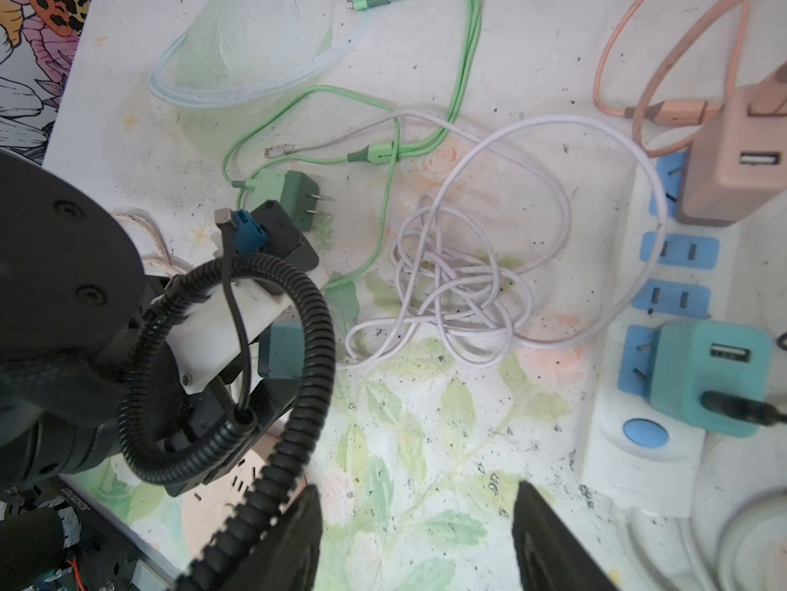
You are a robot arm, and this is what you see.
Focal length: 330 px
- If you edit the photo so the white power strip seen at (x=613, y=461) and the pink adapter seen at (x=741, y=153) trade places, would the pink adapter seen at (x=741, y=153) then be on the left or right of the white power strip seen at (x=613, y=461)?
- Left
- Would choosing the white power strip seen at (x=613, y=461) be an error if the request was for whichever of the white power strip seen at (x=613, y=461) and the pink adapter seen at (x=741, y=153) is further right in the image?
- Yes
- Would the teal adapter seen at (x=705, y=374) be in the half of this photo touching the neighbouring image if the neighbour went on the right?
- Yes
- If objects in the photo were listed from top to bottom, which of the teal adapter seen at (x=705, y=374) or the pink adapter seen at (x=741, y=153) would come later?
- The teal adapter
